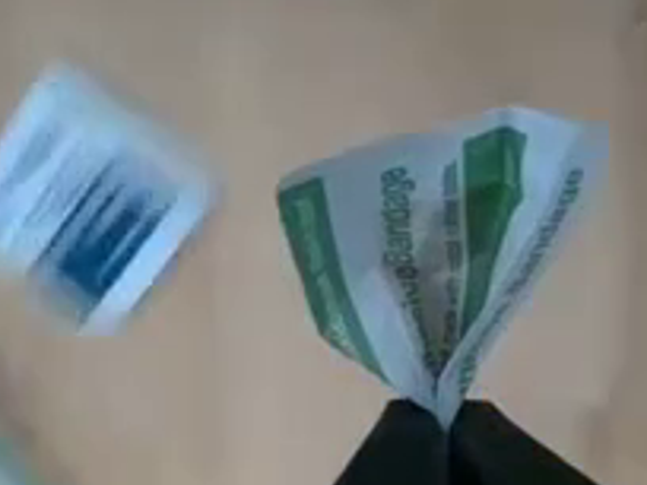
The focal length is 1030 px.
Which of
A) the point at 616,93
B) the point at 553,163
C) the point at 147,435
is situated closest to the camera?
the point at 553,163

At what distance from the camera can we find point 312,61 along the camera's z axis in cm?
22.9

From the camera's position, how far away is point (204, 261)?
24.6 centimetres

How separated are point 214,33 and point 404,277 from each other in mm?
137

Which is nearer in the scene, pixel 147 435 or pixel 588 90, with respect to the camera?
pixel 588 90

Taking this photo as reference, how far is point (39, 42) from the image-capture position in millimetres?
235

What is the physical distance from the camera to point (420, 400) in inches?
4.10

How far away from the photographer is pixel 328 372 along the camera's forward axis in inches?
9.89

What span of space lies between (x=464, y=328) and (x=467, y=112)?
5.14 inches

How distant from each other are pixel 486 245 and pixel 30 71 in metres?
0.162

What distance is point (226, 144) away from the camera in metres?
0.237

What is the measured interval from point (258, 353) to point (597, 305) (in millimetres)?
82

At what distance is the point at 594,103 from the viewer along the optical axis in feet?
0.737

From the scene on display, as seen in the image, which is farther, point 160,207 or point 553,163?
point 160,207

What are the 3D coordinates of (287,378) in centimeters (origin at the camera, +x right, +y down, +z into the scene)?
(-0.9, 3.4, 25.3)

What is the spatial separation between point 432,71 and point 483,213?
127 millimetres

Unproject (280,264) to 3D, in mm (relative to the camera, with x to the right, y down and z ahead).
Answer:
(-10, 5, 244)

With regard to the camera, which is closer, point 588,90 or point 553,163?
point 553,163

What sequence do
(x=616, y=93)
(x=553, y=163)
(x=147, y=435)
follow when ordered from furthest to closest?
(x=147, y=435)
(x=616, y=93)
(x=553, y=163)

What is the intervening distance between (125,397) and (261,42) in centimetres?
9.6

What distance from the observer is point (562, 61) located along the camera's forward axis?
222mm

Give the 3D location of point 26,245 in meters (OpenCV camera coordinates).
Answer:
(-0.072, 0.001, 0.250)

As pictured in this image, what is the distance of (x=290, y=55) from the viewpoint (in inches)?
9.02
